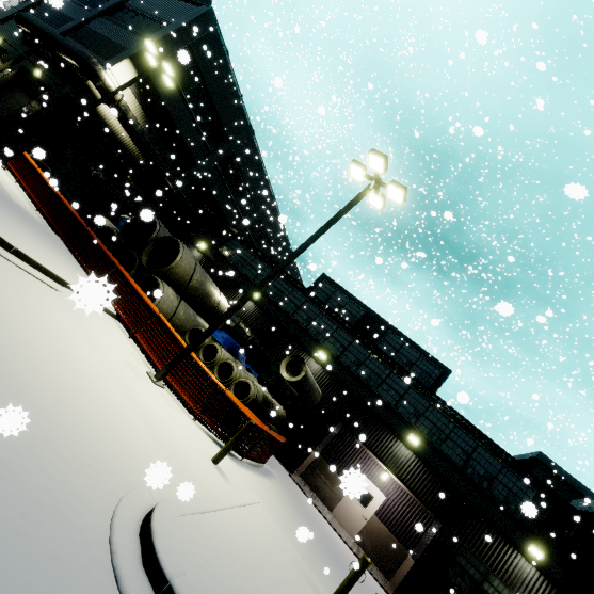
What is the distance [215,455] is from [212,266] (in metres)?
16.6

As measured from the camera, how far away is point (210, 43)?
22.2 meters

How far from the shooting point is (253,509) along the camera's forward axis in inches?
313

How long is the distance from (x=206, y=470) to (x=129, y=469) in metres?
2.73

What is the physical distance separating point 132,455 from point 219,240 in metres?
20.1

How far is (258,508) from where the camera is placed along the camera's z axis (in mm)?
8297

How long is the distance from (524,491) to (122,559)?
17.1 meters

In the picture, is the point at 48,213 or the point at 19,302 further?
the point at 48,213

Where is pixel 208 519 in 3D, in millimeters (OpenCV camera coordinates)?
(-1443, 3649, 5713)

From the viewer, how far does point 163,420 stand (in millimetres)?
8134

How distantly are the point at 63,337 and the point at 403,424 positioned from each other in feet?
48.9

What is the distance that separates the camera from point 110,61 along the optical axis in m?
19.7

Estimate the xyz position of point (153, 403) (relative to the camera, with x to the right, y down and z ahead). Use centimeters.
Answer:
(-348, 258, 845)

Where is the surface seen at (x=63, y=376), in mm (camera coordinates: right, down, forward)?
(-4053, 1384, 6092)

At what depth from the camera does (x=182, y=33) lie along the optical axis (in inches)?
814

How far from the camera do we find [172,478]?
6.50 m

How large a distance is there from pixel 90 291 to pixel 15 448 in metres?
4.09

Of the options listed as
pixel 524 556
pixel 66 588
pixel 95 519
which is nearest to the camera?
pixel 66 588

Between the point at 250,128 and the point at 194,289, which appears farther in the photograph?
the point at 250,128

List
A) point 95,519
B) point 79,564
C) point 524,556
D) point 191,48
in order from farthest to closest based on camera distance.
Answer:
point 191,48 → point 524,556 → point 95,519 → point 79,564

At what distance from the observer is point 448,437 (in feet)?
53.5

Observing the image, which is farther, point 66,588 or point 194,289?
point 194,289

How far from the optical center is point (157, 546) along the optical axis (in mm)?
4114
